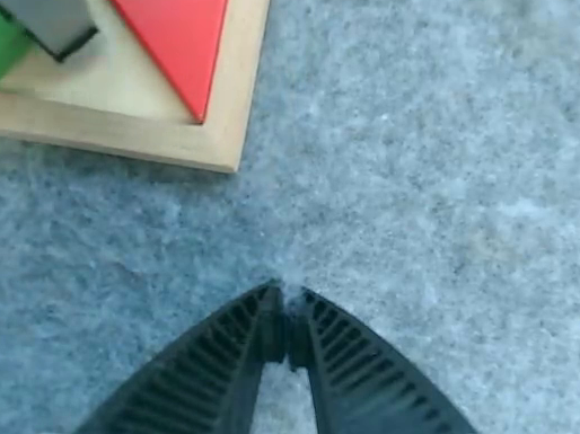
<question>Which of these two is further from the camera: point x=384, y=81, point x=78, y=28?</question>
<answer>point x=384, y=81</answer>
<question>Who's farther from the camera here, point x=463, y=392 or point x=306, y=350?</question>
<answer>point x=463, y=392</answer>
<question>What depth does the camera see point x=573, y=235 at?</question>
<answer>13.6 cm</answer>
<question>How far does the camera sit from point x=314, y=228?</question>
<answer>13.8 cm</answer>
